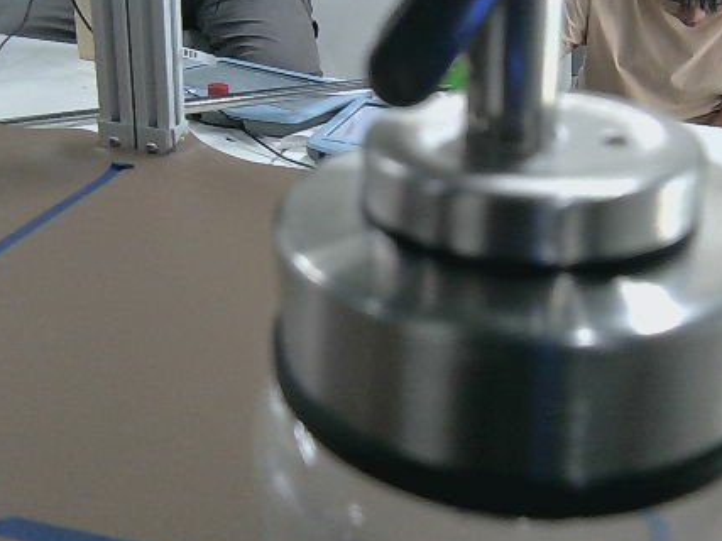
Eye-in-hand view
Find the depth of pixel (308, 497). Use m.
0.285 metres.

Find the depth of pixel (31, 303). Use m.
0.449 metres.

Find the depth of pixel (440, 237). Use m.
0.244 metres.

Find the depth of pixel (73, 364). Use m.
0.402 metres.

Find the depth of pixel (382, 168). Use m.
0.258 metres.

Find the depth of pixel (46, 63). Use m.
1.292 metres.

